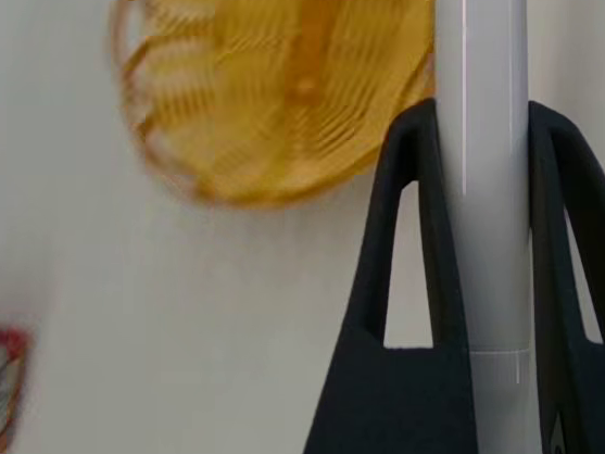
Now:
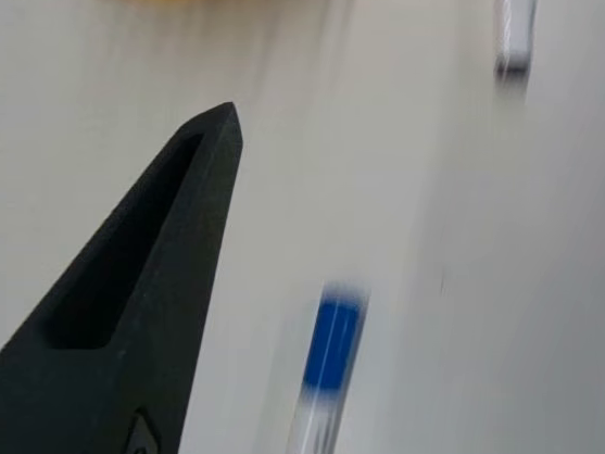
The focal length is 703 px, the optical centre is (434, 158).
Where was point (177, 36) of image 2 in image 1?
[271, 234]
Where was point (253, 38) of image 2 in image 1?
[353, 235]
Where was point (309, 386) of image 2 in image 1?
out of view
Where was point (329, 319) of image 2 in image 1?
out of view
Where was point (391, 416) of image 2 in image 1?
out of view
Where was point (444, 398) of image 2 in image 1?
out of view
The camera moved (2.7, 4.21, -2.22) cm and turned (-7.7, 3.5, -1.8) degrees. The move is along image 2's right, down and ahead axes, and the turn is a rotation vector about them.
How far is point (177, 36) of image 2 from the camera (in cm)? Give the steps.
Same point in image 1: (271, 234)
Lens distortion: small
Without the rotation = (271, 234) rotated by (7.7, -3.5, 1.8) degrees = (225, 134)
Disparity in y = 134 - 36 = 98 px
Pixels from centre = 134 - 158 = -24 px
Depth = (focal length × move down - pixels from centre × move ahead) / disparity = (703 × 4.21 - (-24) × (-2.22)) / 98 = (2959.63 - 53.28) / 98 = 2906.35 / 98 = 29.7 cm
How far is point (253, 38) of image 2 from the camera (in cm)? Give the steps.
Same point in image 1: (353, 235)
Lens distortion: small
Without the rotation = (353, 235) rotated by (7.7, -3.5, 1.8) degrees = (309, 137)
Disparity in y = 137 - 38 = 99 px
Pixels from centre = 137 - 158 = -21 px
Depth = (focal length × move down - pixels from centre × move ahead) / disparity = (703 × 4.21 - (-21) × (-2.22)) / 99 = (2959.63 - 46.62) / 99 = 2913.01 / 99 = 29.4 cm
